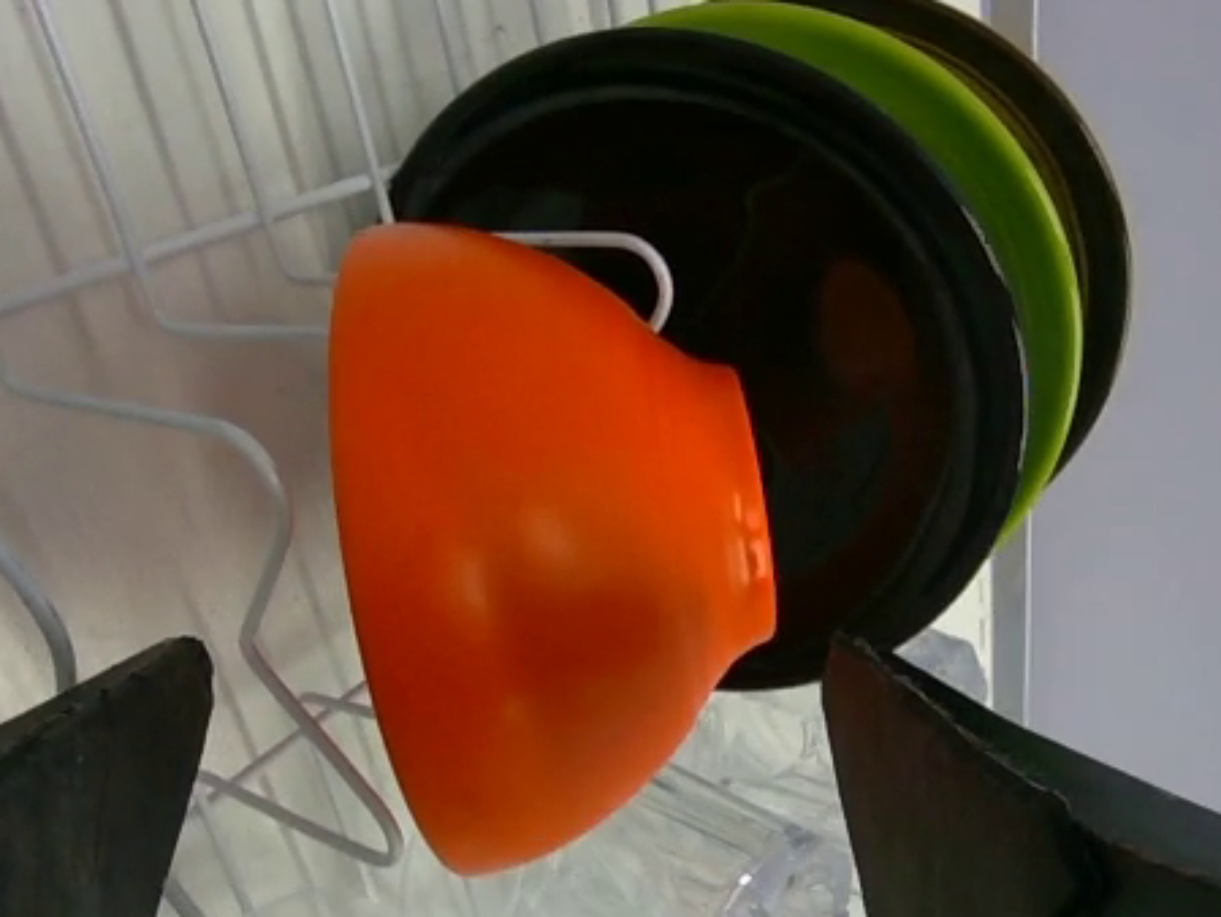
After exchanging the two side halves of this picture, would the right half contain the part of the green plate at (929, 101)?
no

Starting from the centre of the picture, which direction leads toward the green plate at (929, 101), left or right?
right

